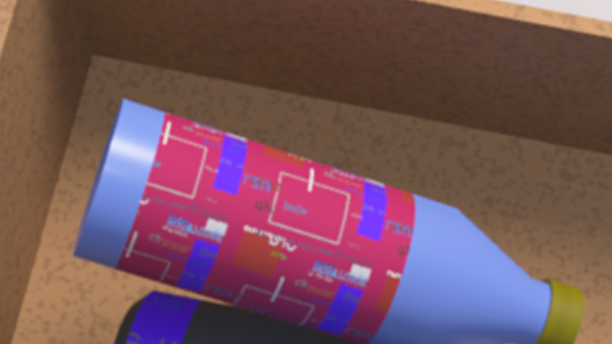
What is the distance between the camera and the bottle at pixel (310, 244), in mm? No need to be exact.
Depth: 578 mm.
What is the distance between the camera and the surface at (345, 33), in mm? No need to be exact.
Depth: 655 mm.
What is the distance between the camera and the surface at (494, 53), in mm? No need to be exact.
Depth: 640 mm.
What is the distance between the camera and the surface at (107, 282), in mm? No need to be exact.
Depth: 703 mm.
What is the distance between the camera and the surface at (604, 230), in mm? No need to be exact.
Depth: 700 mm.
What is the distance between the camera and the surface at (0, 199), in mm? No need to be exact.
Depth: 645 mm.
